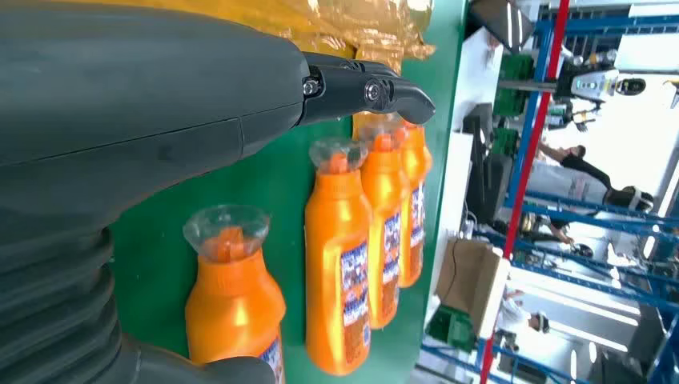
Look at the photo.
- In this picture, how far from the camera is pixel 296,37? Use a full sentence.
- Pixel 296,37 lies at roughly 31.5 centimetres from the camera.
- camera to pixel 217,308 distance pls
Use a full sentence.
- The camera is separated from pixel 217,308 by 24.7 centimetres.
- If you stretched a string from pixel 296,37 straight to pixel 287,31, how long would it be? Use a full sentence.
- The actual distance between pixel 296,37 and pixel 287,31 is close to 1.3 centimetres.
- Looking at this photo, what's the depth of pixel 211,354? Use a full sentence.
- The camera sees pixel 211,354 at a depth of 24.7 centimetres.
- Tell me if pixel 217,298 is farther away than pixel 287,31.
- nope
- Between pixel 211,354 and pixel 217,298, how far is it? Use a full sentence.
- Taking depth into account, pixel 217,298 and pixel 211,354 are 4.0 centimetres apart.
